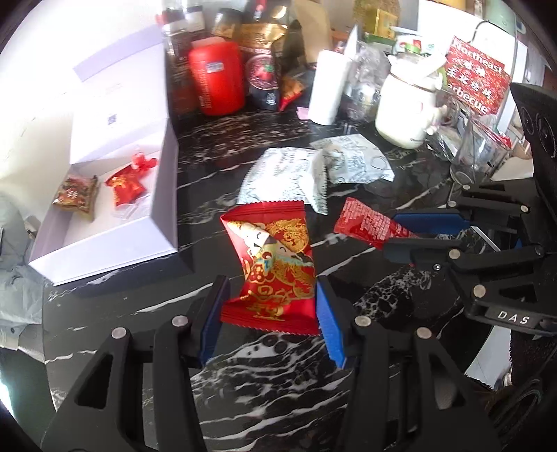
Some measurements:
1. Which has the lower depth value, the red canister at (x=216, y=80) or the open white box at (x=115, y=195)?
open white box
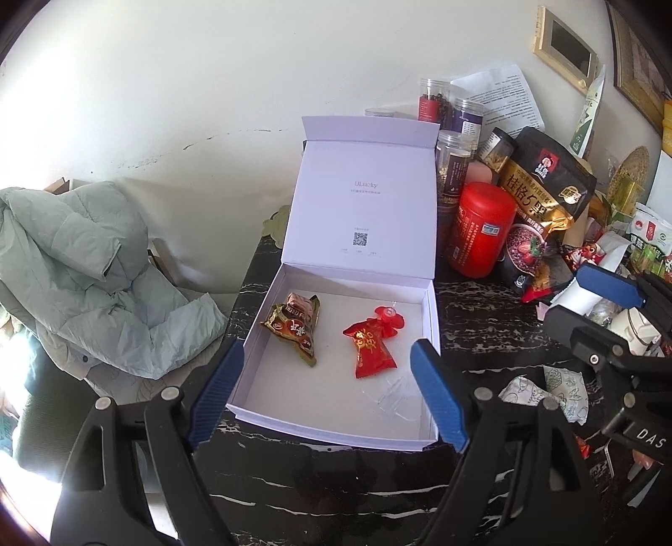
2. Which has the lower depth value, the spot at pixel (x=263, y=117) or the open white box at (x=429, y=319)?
open white box at (x=429, y=319)
